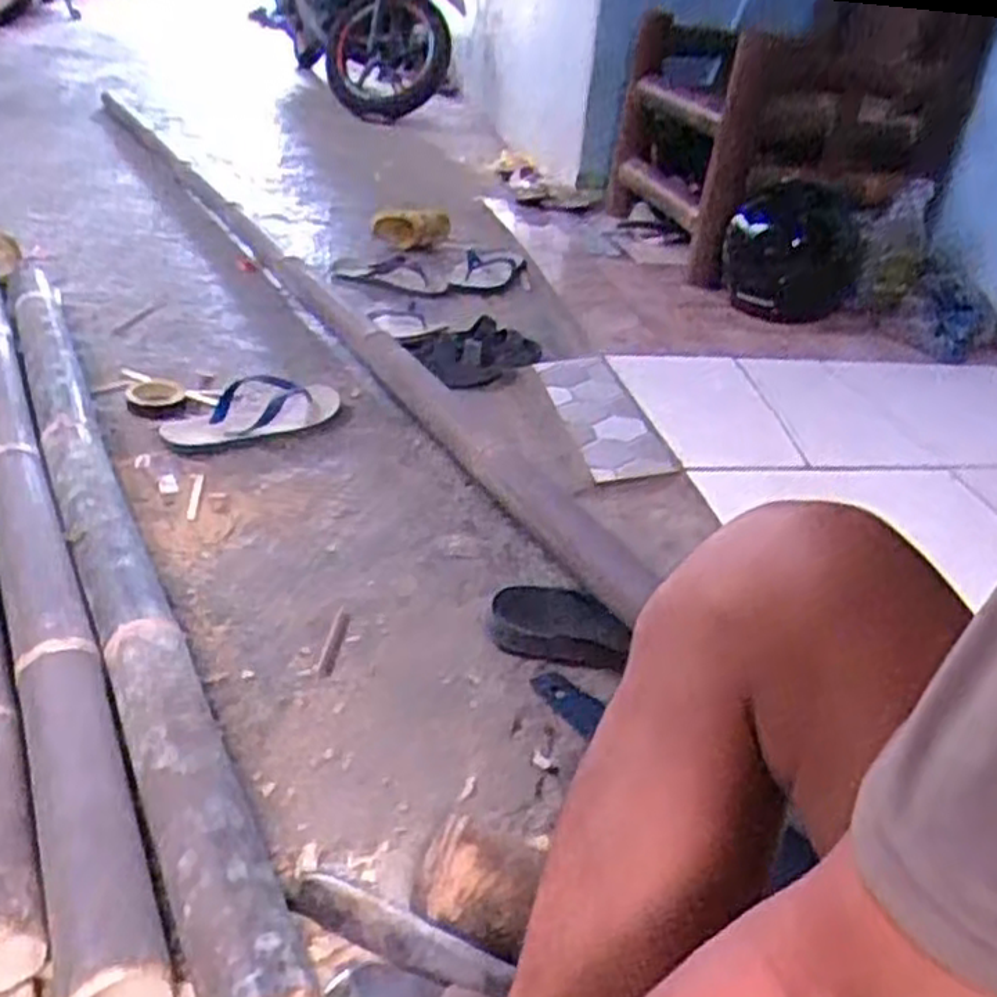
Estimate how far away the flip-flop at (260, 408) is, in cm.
136.6
